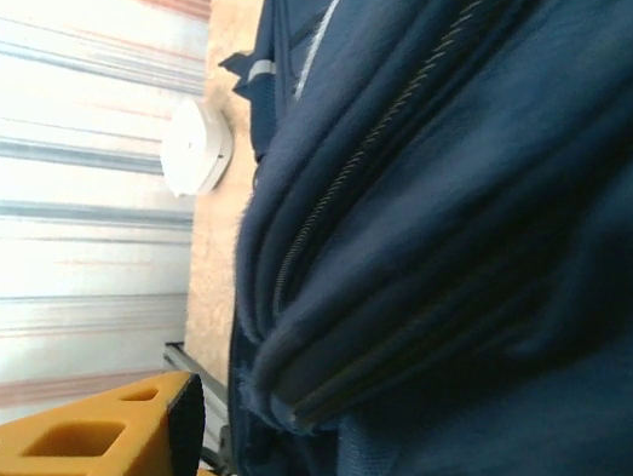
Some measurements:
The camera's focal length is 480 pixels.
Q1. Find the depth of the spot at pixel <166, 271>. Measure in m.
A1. 0.664

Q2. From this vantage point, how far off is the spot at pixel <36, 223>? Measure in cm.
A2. 56.3

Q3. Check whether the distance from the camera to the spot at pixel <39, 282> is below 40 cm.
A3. No.

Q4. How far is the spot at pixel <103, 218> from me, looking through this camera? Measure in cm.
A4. 60.7

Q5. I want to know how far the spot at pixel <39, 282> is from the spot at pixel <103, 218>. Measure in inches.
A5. 4.3

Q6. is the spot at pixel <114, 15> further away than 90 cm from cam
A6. No.

